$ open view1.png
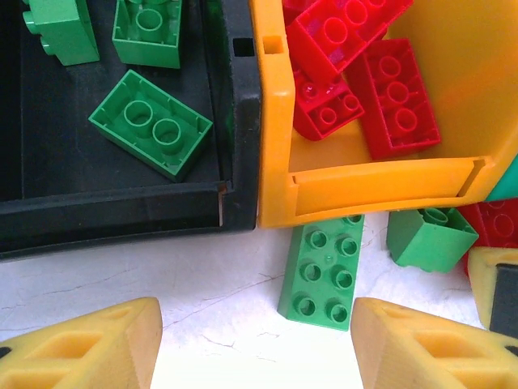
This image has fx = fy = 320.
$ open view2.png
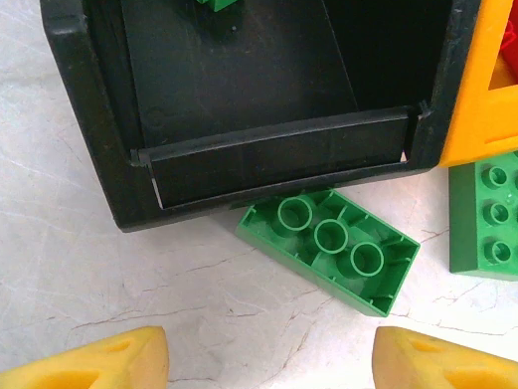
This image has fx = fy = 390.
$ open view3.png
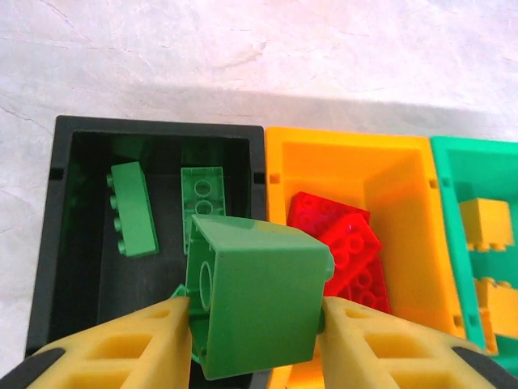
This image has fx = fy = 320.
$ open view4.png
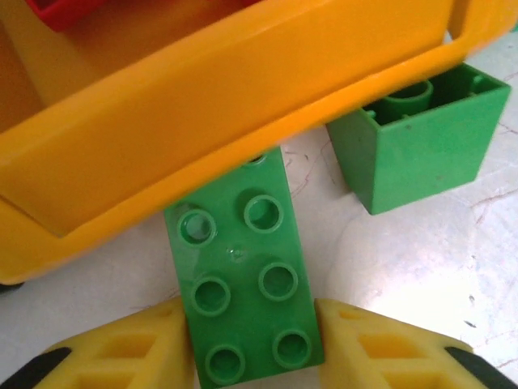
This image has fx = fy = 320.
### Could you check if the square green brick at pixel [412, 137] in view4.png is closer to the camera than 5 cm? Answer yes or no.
No.

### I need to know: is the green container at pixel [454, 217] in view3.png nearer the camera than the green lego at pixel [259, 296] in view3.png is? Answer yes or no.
No.

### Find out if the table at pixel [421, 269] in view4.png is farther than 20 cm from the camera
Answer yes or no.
No.

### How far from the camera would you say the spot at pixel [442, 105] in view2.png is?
13.2 cm or so.

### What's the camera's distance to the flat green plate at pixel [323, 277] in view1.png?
Close to 15.4 cm.

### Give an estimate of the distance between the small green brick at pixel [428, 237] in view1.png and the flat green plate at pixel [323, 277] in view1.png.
I'd say 5.8 cm.

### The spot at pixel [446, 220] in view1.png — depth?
Roughly 16.8 cm from the viewpoint.

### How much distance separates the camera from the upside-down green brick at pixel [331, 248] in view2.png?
Maybe 15.0 cm.

